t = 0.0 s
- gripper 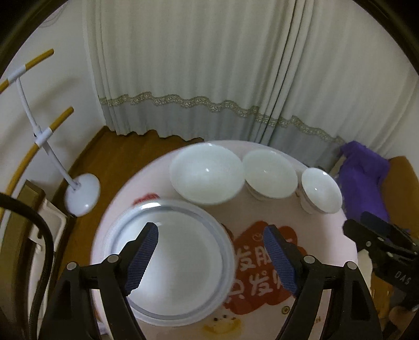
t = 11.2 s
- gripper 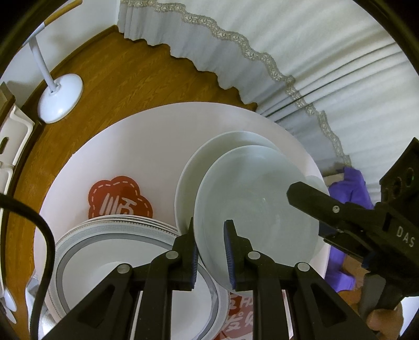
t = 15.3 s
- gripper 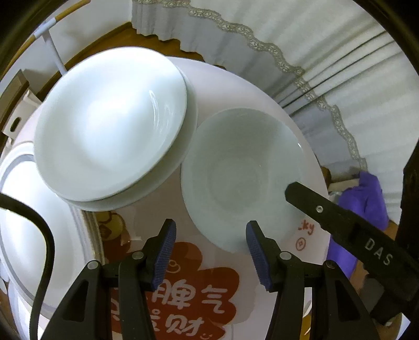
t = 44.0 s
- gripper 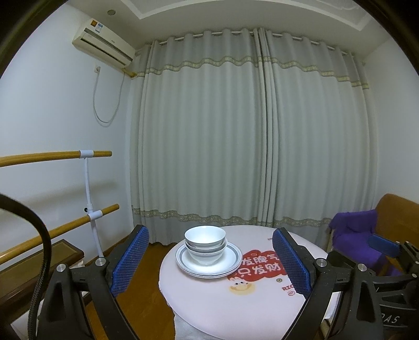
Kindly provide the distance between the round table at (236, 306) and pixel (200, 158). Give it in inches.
51.0 inches

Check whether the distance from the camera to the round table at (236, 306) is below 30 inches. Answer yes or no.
yes

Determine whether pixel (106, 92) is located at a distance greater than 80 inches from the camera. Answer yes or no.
no

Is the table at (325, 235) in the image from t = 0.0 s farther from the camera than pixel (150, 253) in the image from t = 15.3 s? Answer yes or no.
yes

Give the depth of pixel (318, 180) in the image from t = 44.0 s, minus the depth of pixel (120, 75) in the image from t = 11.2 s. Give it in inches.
15.3 inches

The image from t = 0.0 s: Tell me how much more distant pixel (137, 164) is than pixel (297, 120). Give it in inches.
9.4 inches

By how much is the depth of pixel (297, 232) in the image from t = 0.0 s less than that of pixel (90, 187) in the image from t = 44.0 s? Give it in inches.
39.9 inches

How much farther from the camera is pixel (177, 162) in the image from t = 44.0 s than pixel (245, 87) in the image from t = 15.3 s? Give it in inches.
54.4 inches

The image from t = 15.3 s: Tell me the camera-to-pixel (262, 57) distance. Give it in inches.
28.7 inches

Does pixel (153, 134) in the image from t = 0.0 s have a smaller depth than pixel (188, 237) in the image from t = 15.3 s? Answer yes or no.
no

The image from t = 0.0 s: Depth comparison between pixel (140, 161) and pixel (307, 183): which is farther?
pixel (140, 161)

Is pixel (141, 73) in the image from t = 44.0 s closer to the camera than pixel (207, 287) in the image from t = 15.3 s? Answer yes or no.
no

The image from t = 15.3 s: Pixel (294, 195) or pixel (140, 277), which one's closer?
pixel (140, 277)

